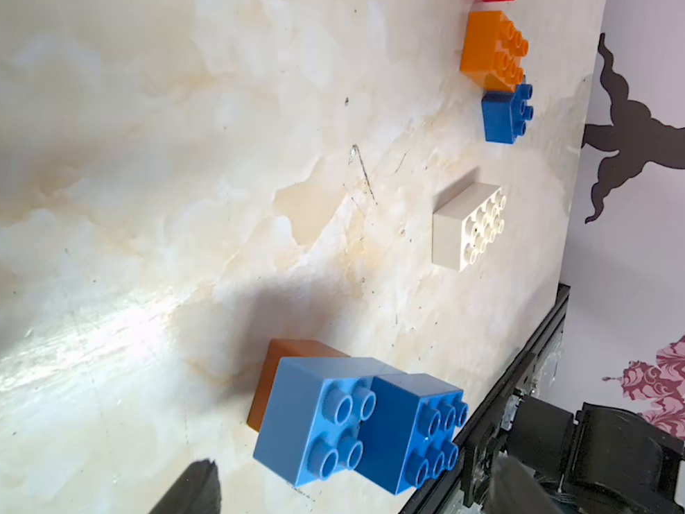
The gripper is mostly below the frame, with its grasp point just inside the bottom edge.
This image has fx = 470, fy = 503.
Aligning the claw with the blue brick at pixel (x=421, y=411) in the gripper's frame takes 0.024 meters to the right and 0.034 meters down.
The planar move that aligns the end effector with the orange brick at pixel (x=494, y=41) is 0.080 meters to the right and 0.057 meters up.
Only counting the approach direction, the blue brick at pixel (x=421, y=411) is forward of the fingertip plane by 0.051 meters.
